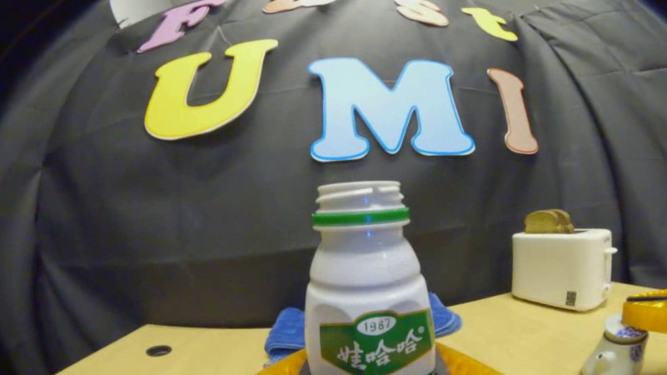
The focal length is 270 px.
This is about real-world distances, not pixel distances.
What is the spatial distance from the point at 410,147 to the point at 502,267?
0.383 metres

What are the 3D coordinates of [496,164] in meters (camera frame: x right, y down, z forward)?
(0.385, -0.078, 0.554)

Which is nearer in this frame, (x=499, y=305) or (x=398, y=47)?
(x=499, y=305)

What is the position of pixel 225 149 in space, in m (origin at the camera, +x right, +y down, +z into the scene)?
(-0.224, -0.096, 0.519)

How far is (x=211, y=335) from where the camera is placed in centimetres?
42.0

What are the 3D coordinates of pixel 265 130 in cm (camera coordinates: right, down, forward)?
(-14.2, -13.7, 53.0)

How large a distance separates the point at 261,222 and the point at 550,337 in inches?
21.36

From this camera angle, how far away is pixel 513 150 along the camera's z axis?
0.569m

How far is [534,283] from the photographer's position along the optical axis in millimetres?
369

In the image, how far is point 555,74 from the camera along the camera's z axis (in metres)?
0.661

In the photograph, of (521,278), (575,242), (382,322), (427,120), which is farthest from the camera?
(427,120)

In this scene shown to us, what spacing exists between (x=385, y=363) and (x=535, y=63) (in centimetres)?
110.5

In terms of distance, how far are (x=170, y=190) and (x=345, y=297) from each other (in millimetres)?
535

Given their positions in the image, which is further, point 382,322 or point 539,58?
point 539,58

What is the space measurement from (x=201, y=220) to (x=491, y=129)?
2.303 ft

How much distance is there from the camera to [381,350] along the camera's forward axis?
0.077 metres

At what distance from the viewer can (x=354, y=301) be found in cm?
8.3

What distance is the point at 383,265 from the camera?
0.291 feet

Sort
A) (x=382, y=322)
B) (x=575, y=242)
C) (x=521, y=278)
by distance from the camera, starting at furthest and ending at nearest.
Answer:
(x=521, y=278) > (x=575, y=242) > (x=382, y=322)

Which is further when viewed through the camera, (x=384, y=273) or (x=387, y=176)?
(x=387, y=176)

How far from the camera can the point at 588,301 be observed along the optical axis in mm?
249

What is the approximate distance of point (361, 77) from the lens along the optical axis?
0.566m

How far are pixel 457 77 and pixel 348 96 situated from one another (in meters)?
0.312
